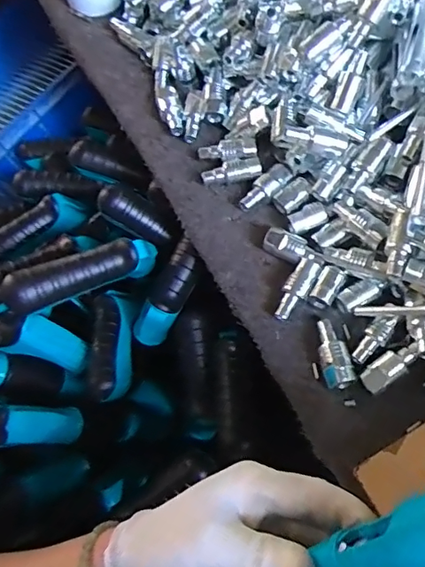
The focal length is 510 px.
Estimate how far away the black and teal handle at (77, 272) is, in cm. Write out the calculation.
Edges: (0, 300), (155, 248)
Real span ≈ 13.8 cm
Span in pixels = sqrt((155 - 0)^2 + (300 - 248)^2) = 163 px
Distance = focal length * real span / span in pixels = 510 * 13.8 / 163 = 43.2 cm
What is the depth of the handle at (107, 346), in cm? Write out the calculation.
Edges: (112, 290), (108, 402)
Real span ≈ 10.8 cm
Span in pixels = sqrt((112 - 108)^2 + (402 - 290)^2) = 112 px
Distance = focal length * real span / span in pixels = 510 * 10.8 / 112 = 49.2 cm
